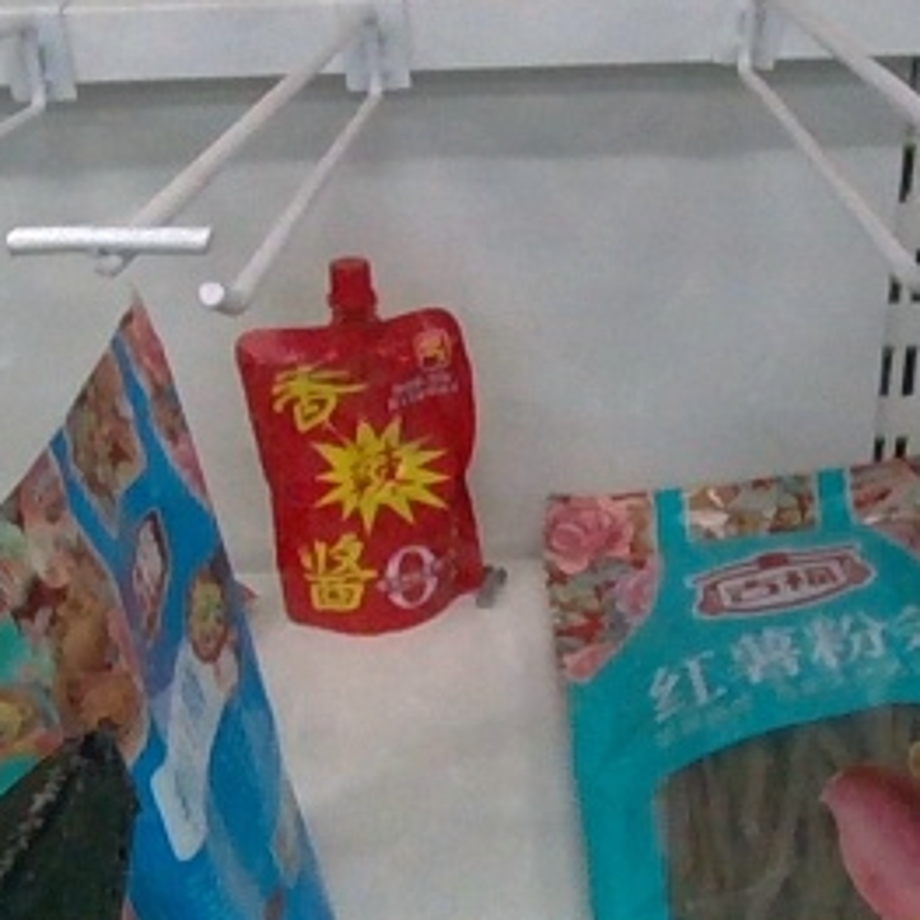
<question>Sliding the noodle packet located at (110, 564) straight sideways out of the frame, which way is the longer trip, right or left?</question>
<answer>right</answer>
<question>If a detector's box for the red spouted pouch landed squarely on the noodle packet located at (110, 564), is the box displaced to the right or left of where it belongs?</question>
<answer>left</answer>
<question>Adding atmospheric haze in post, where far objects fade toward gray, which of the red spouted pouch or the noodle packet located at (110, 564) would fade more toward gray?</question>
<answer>the red spouted pouch</answer>
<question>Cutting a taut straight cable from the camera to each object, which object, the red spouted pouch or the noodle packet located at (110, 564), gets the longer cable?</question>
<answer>the red spouted pouch</answer>
